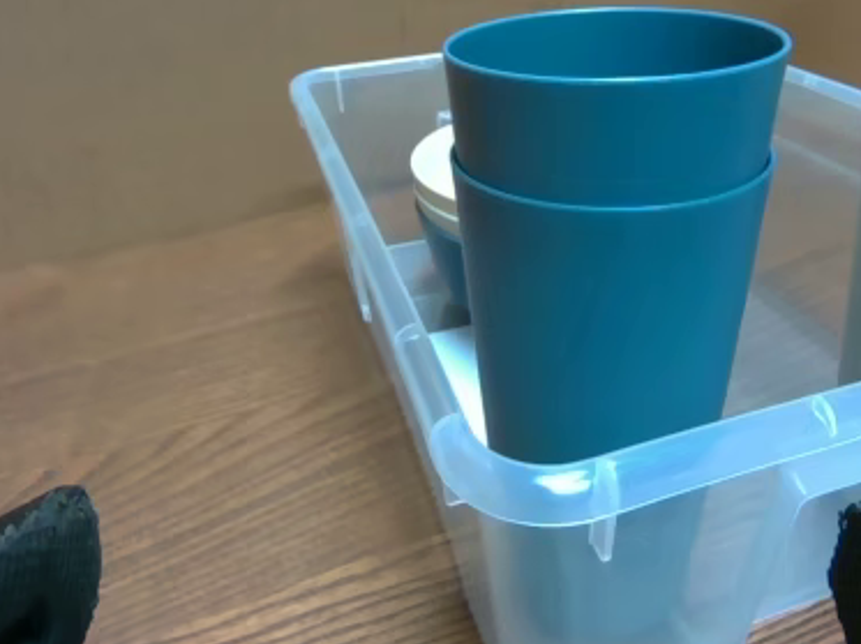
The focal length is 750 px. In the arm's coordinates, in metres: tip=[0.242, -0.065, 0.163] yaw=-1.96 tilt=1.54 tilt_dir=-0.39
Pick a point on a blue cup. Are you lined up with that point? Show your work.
Blue cup: pixel (610, 98)
Going straight down, the gripper lands: below the picture
Error right in the picture ~ 0.032 m
Error up in the picture ~ 0.092 m
Picture right, in the arm's axes = (cos(yaw), sin(yaw)) = (cos(-1.96), sin(-1.96)) = (-0.379, -0.925)
Picture up, in the arm's axes = (-sin(yaw), cos(yaw)) = (0.925, -0.379)
Move = error right * picture right + error up * picture up = 0.032 * (-0.379, -0.925) + 0.092 * (0.925, -0.379) = (0.073, -0.064) m
Goal = tip + move = (0.242, -0.065) + (0.073, -0.064) = (0.315, -0.129) m
Distance to move = sqrt(0.073**2 + (-0.064)**2) = 0.097 m
Lined up (within 0.02 m)? 0.097 >= 0.02, so no
